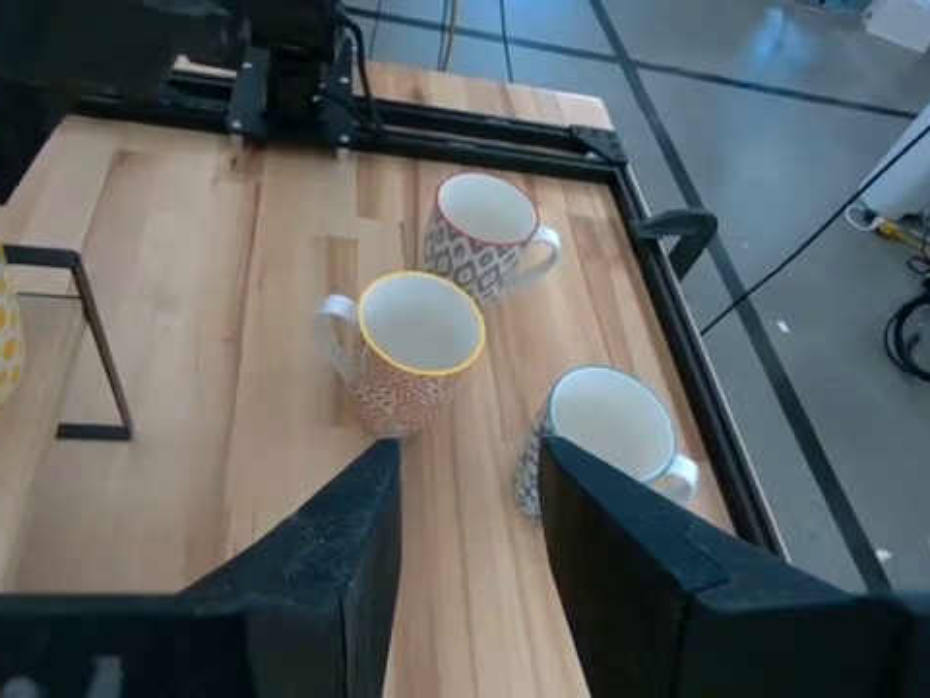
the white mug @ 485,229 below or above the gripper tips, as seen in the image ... above
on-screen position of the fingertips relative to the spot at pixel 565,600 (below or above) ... above
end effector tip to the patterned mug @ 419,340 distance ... 33.4 centimeters
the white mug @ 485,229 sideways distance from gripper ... right by 4.2 centimeters
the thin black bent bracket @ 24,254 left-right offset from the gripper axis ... left by 19.2 centimeters
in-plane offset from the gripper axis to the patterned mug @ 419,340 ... left by 1.1 centimeters and down by 8.9 centimeters
